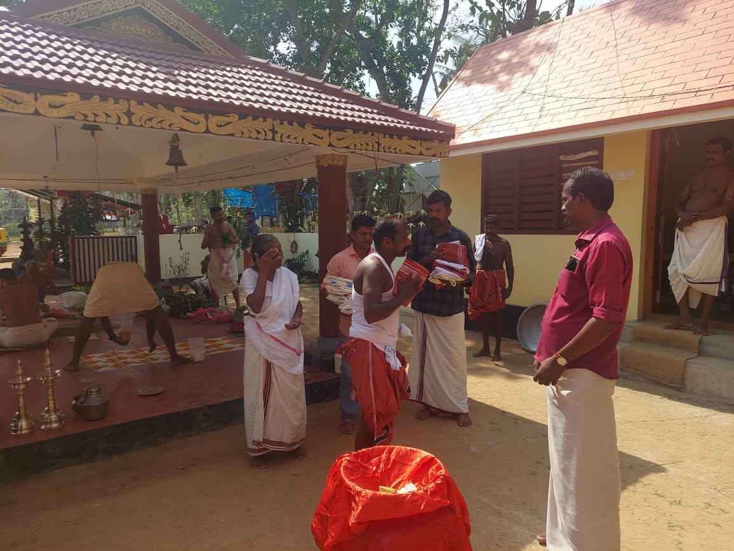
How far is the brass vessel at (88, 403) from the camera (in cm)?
395.9
